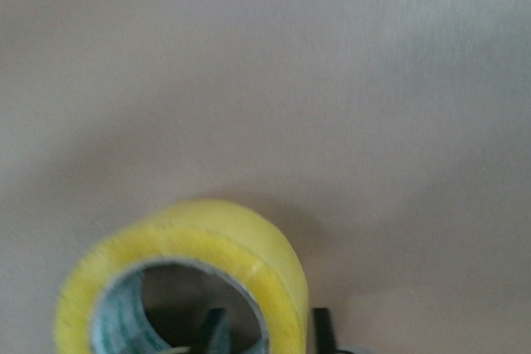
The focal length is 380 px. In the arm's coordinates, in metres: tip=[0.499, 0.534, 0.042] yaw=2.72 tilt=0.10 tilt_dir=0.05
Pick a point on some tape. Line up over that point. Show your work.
Tape: pixel (218, 238)
Where the gripper would land: (269, 326)
Gap right in the image ≈ -0.014 m
Gap up in the image ≈ 0.046 m
Image right, in the arm's axes = (cos(yaw), sin(yaw)) = (cos(2.72), sin(2.72)) = (-0.912, 0.409)
Image up, in the arm's axes = (-sin(yaw), cos(yaw)) = (-0.409, -0.912)
Move = gap right × image right + gap up × image up = -0.014 × (-0.912, 0.409) + 0.046 × (-0.409, -0.912) = (-0.006, -0.048) m
Goal = tip + move = (0.499, 0.534) + (-0.006, -0.048) = (0.493, 0.486) m
Distance to move = √((-0.006)² + (-0.048)²) = 0.048 m
Lined up already (within 0.02 m)? 0.048 ≥ 0.02, so no
